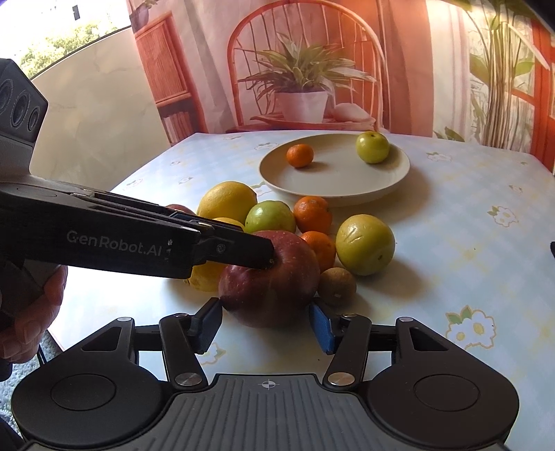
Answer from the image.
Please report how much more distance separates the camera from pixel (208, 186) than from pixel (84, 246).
12.5 in

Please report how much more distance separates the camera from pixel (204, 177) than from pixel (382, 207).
5.8 in

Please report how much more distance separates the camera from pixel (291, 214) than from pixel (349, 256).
1.4 in

